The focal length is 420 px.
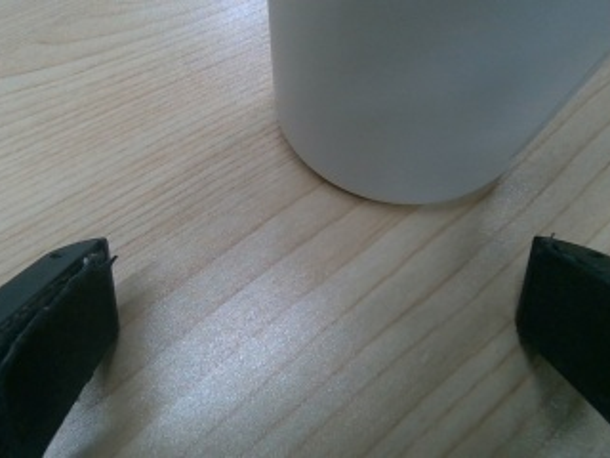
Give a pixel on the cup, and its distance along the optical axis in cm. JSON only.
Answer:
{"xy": [431, 94], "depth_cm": 8.0}

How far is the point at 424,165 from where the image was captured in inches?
3.97

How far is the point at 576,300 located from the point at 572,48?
1.74 inches

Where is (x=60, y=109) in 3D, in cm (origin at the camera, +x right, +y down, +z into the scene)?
(-7.7, -3.8, 12.5)

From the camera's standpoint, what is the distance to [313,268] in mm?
111

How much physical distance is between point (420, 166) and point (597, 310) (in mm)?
45

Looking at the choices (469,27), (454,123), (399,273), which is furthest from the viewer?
(399,273)

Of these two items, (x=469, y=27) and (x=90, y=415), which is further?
(x=90, y=415)

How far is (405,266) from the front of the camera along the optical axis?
0.372 ft

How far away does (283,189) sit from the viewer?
120 millimetres

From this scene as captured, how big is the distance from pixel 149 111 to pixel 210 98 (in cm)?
2.0

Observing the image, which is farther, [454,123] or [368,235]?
[368,235]

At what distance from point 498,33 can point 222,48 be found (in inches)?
3.94

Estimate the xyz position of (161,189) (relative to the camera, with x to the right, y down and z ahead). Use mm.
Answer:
(-42, -11, 116)

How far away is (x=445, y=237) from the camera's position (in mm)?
118

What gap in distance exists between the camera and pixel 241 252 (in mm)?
111

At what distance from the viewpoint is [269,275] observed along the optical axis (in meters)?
0.109

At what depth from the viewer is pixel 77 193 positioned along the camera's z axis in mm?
113
